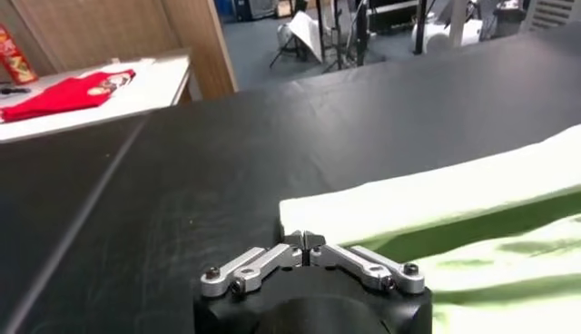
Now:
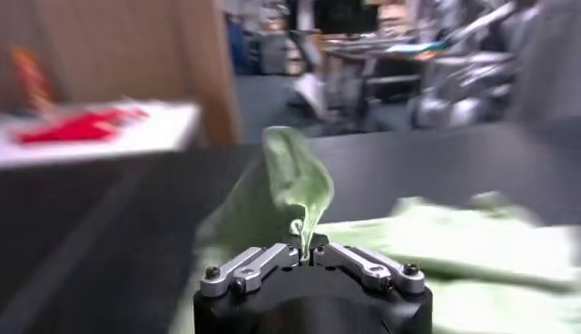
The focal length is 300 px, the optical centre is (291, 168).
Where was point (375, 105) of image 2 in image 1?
[375, 38]
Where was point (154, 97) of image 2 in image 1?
[144, 56]
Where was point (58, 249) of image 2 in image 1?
[66, 218]
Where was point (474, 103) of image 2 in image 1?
[479, 23]
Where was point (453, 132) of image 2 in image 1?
[463, 51]
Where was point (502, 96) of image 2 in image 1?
[513, 11]
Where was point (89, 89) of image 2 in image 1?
[70, 56]
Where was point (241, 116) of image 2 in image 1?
[235, 68]
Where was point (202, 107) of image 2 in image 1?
[192, 60]
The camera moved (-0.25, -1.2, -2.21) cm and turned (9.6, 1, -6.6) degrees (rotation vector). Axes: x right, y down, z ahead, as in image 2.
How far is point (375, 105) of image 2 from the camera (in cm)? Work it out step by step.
In image 1: (375, 38)
Lens distortion: small
Without the rotation = (375, 38) rotated by (-9.6, -1, 6.6) degrees = (376, 104)
Parallax in x = 376 − 375 = 1 px, too small to triangulate
Estimated depth ≈ 373.2 cm
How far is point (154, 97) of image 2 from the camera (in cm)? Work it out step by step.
In image 1: (144, 56)
Lens distortion: small
Without the rotation = (144, 56) rotated by (-9.6, -1, 6.6) degrees = (156, 94)
Parallax in y = 94 − 97 = -3 px, too small to triangulate
Estimated depth ≈ 133.7 cm
